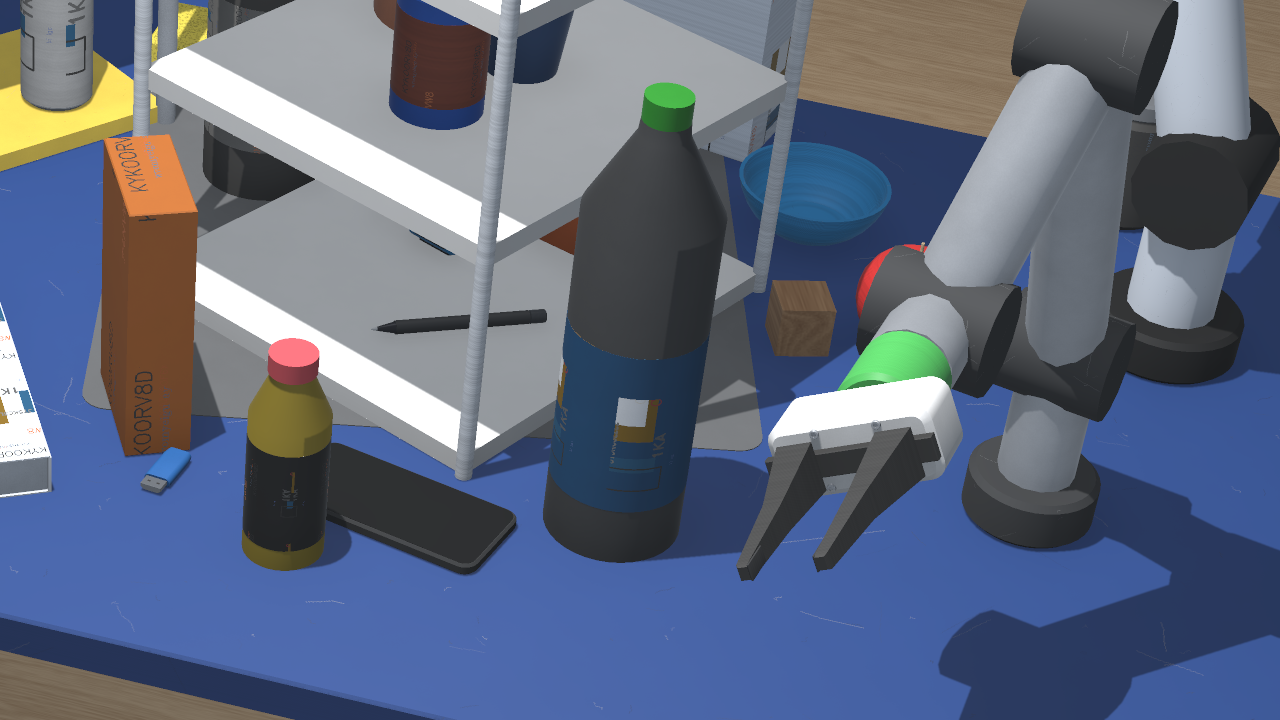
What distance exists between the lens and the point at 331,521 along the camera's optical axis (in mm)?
1802

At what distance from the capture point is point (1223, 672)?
178.4 centimetres

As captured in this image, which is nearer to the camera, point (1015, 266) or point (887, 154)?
point (1015, 266)

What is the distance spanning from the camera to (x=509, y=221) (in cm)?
179.2

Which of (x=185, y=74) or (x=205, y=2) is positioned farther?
(x=205, y=2)

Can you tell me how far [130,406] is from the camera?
1.813m

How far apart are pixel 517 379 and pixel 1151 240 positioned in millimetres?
461

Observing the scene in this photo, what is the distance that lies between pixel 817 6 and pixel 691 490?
2479mm

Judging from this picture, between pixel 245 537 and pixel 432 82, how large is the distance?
0.321 meters

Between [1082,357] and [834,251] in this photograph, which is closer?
[1082,357]

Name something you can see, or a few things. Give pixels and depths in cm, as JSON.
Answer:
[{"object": "bowl", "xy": [818, 192], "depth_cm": 219.0}, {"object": "bottle", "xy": [287, 461], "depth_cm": 171.2}]

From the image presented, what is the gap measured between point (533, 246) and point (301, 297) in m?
0.184

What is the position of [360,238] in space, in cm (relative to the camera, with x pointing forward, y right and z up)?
(205.1, -19.9, 8.7)

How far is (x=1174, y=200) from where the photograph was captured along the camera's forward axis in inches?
77.78

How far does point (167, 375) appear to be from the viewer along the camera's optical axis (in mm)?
1808

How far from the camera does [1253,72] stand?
13.957 ft

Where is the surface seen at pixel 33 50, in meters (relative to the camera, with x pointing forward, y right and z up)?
(2.121, -0.447, 0.228)

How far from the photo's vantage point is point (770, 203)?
6.686ft
